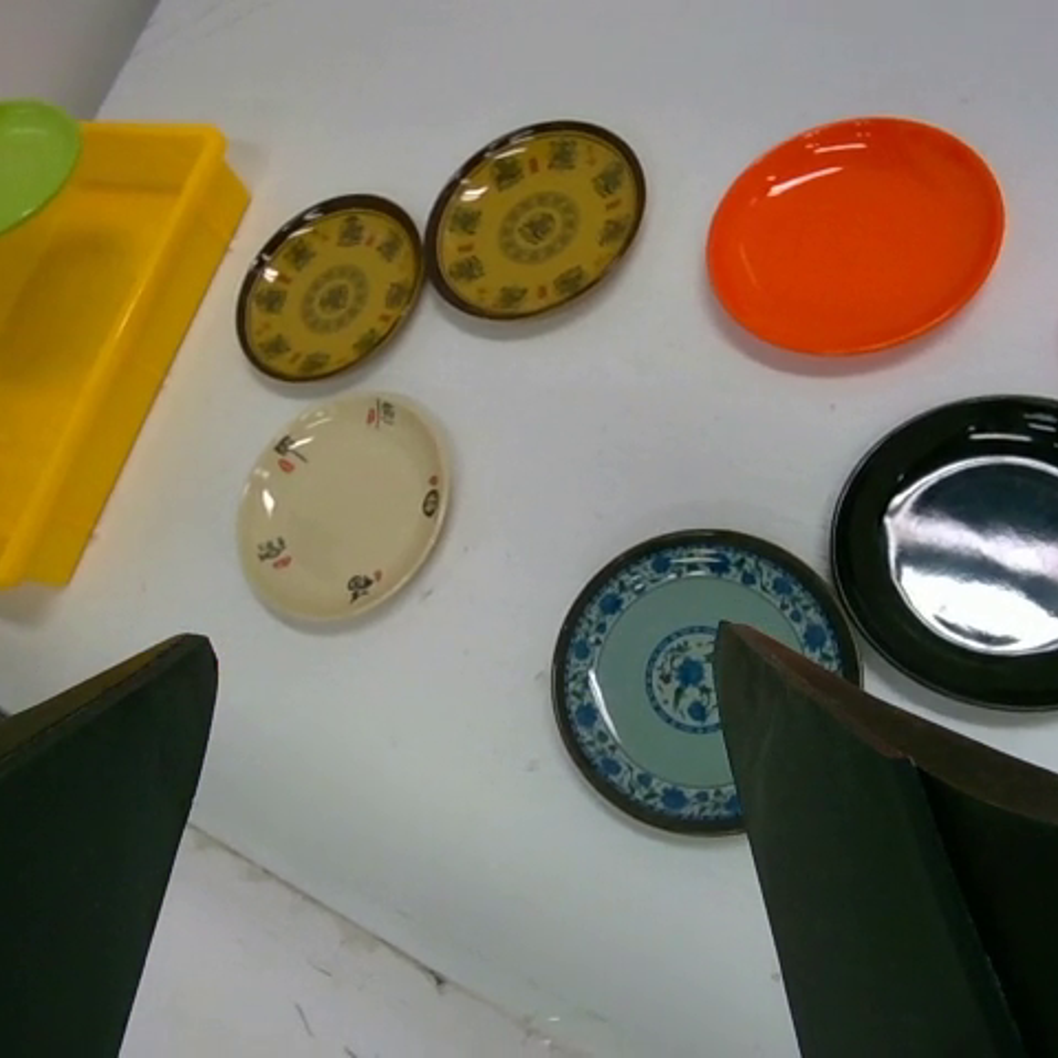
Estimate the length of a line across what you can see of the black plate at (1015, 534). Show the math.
True span: about 14.8 cm
Edges: (1012, 397), (1012, 708)
Span in the image = 708 - 397 = 311 px
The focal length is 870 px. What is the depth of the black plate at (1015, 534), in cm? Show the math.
Distance from the camera = focal length * true span / span in the image = 870 * 14.8 / 311 = 41.4 cm
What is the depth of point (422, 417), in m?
0.541
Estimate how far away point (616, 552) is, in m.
0.480
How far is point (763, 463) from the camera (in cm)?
46.4
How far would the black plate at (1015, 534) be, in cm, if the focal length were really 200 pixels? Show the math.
Distance from the camera = focal length * true span / span in the image = 200 * 14.8 / 311 = 9.5 cm
